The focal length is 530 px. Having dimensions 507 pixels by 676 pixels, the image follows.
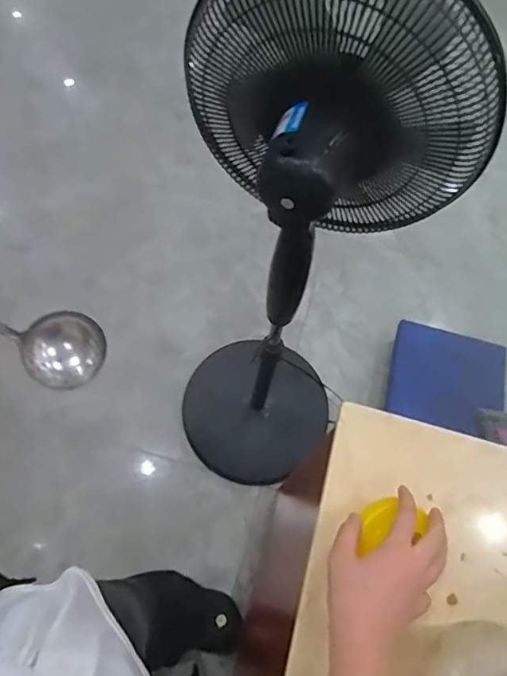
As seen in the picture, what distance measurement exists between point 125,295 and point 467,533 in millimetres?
1148

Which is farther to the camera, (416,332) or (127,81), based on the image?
(127,81)

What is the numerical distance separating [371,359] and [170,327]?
56.0cm

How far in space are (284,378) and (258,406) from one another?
97 millimetres

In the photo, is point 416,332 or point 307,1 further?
point 416,332

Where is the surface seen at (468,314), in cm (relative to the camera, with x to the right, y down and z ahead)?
(65.8, -7.2, 159.4)

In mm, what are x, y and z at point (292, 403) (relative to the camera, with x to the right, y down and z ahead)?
(99, 163, 1324)

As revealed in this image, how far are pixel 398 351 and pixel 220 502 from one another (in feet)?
1.87

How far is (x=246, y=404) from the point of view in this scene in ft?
4.40

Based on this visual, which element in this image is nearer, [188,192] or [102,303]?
[102,303]

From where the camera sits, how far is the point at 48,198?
1574 millimetres

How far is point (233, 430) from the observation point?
1327 mm

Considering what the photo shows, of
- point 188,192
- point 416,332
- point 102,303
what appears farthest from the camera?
point 188,192

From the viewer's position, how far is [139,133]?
1.66 metres

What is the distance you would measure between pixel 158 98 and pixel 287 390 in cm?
105.9

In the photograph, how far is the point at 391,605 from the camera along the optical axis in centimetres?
40.9

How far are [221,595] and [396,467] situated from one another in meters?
0.77

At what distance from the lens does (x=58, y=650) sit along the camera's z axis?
0.39 m

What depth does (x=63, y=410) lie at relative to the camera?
1.34m

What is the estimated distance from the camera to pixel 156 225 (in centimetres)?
158.2

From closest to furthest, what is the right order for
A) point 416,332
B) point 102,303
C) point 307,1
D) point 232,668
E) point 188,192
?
point 307,1 < point 232,668 < point 416,332 < point 102,303 < point 188,192

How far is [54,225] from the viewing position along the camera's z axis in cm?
156.2

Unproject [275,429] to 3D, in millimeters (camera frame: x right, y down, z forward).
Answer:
(55, 225, 1316)
